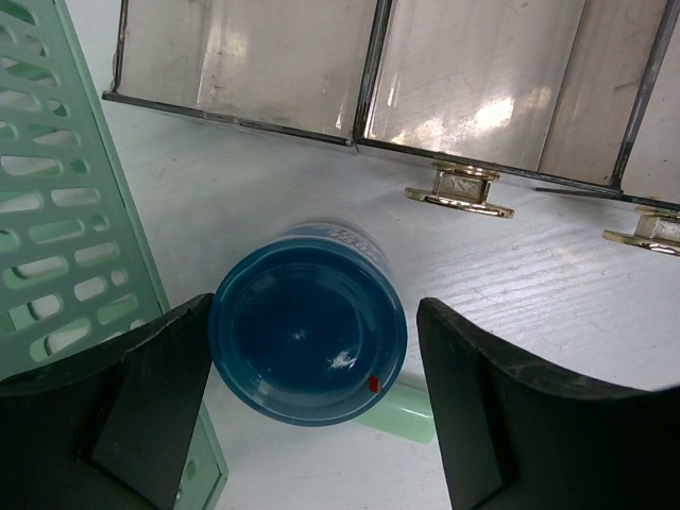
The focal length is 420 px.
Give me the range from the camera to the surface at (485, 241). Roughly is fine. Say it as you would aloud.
one hundred ninety-one millimetres
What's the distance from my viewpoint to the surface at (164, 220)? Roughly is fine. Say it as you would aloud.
two hundred one millimetres
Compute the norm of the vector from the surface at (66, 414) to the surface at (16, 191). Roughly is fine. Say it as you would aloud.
one hundred four millimetres
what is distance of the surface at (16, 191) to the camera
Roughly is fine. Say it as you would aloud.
one hundred thirty-five millimetres
